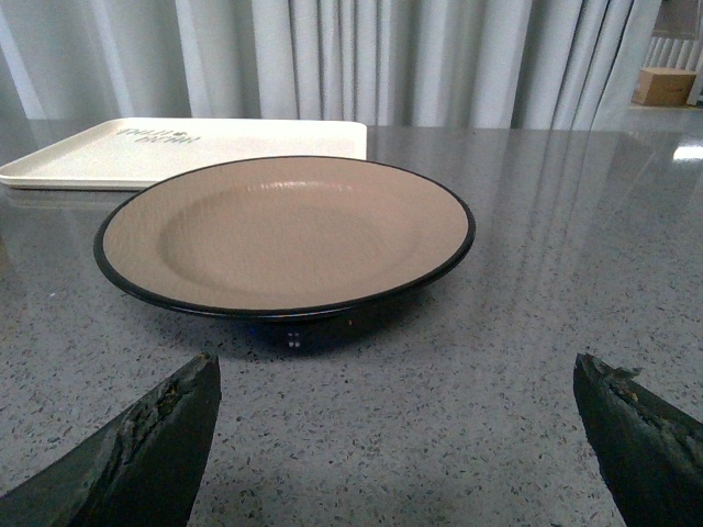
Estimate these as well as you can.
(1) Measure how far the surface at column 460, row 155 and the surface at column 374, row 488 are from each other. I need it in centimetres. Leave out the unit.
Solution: 48.4
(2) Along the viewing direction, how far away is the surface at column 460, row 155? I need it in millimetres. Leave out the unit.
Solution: 571
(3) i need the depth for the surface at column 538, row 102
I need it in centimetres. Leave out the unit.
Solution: 68.4
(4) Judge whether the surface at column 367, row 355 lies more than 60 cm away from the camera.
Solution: No
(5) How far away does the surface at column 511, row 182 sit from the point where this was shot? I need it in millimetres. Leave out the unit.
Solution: 482
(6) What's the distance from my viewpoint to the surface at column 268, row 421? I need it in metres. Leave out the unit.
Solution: 0.195
